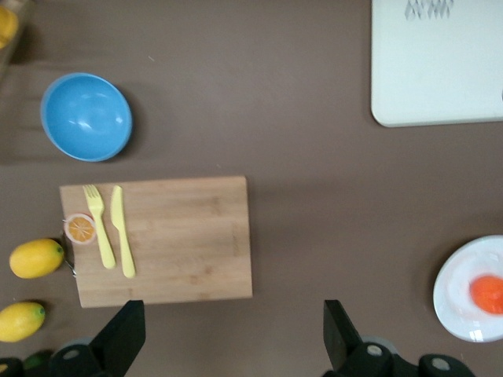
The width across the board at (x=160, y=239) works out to 33.1 centimetres.
